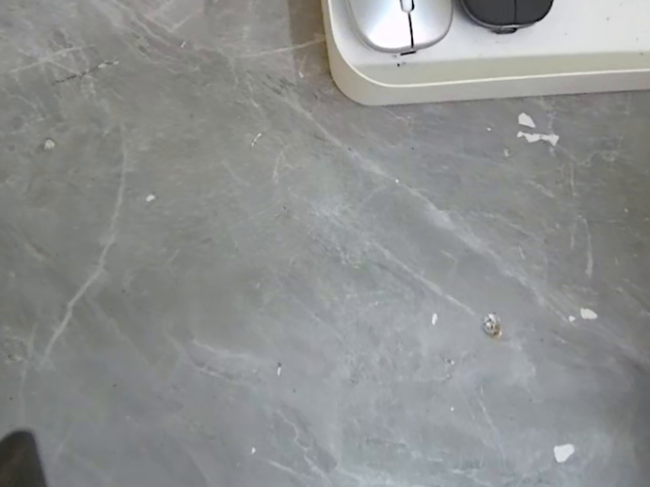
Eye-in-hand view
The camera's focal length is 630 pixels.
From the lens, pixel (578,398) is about 12.1 in away.
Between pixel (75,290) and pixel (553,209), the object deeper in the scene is pixel (553,209).
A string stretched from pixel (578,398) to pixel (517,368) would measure 1.2 in.
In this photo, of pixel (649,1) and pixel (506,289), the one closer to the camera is pixel (506,289).
